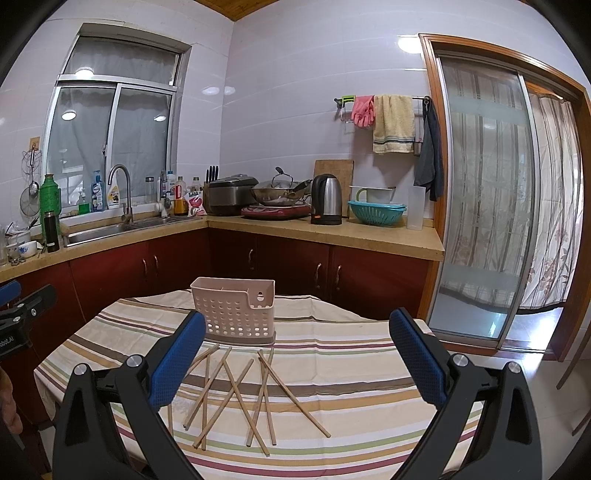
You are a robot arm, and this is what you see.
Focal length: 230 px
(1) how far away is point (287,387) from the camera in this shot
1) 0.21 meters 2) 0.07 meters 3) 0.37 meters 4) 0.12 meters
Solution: 3
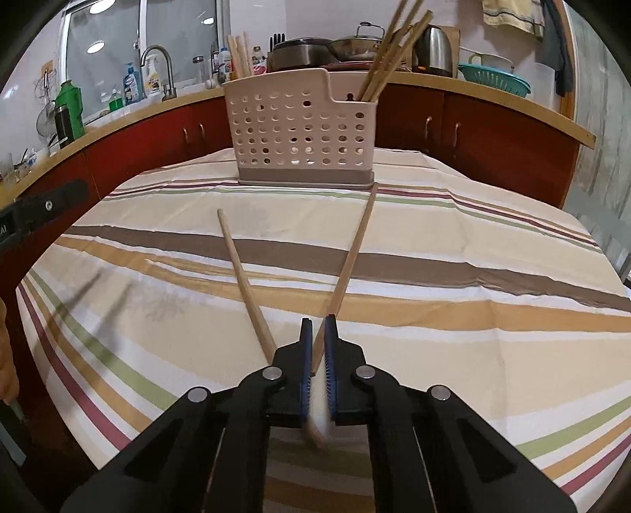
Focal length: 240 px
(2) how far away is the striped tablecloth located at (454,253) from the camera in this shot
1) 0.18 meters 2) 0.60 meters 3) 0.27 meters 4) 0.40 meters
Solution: 1
